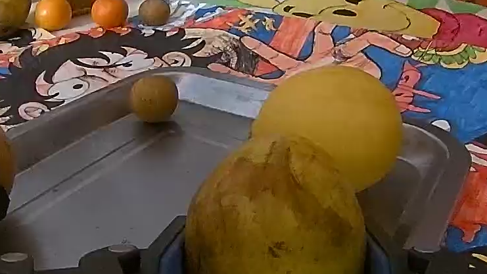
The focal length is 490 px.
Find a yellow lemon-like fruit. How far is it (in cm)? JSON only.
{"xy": [329, 124], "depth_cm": 18.0}
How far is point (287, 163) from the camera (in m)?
0.11
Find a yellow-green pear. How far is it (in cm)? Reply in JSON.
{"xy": [277, 246], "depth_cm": 10.1}
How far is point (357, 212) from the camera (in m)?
0.11
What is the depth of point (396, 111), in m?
0.19
